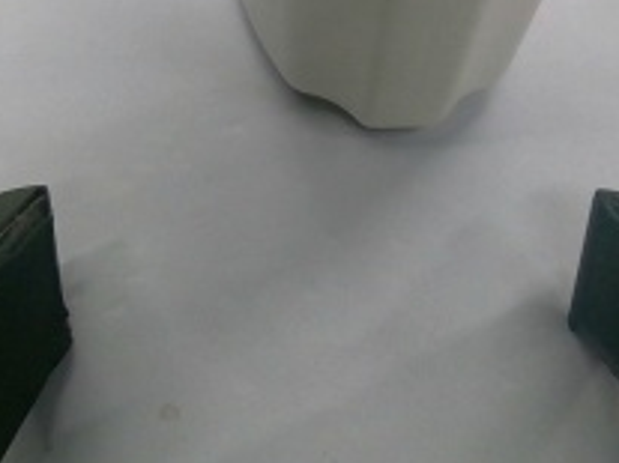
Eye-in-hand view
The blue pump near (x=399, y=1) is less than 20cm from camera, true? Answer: yes
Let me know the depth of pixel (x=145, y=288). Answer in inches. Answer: 4.1in
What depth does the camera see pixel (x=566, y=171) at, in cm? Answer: 11.9cm
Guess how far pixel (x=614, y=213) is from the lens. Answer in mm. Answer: 88mm
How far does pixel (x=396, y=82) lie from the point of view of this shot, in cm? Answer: 10.8cm
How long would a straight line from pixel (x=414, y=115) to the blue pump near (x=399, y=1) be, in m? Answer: 0.026m
